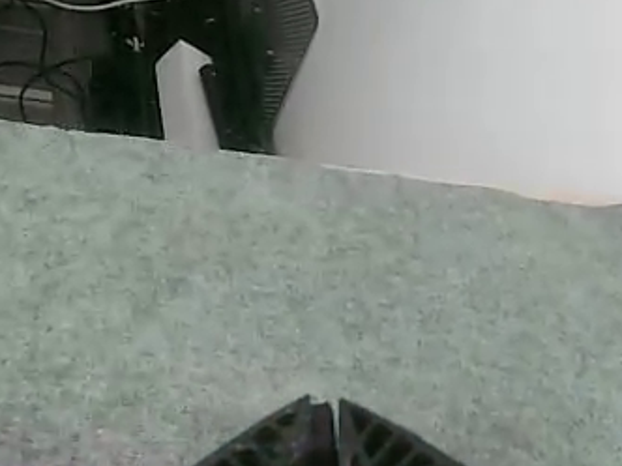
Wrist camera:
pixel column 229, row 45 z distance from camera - 1391 millimeters
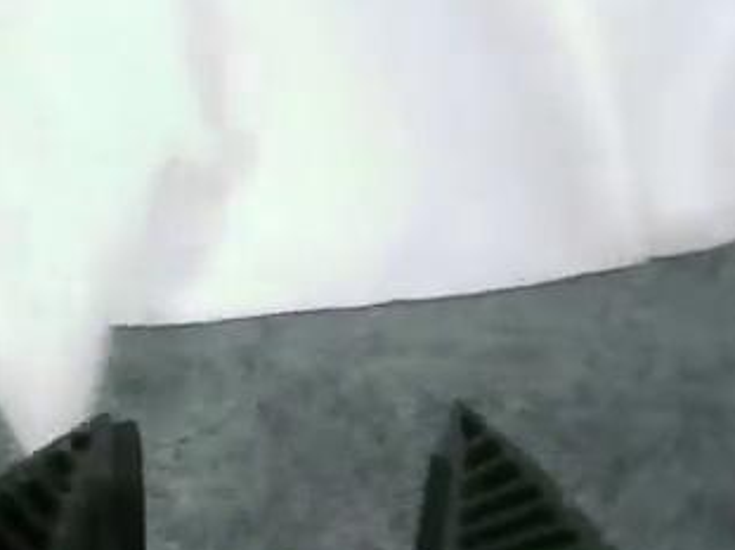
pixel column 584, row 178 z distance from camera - 163 millimeters
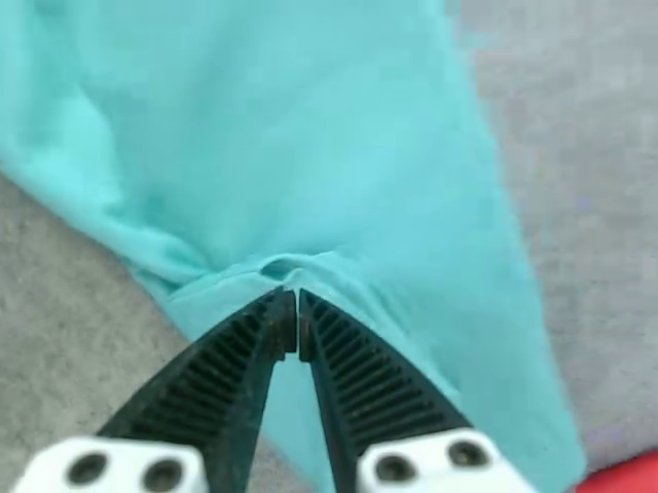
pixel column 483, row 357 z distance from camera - 188 millimeters
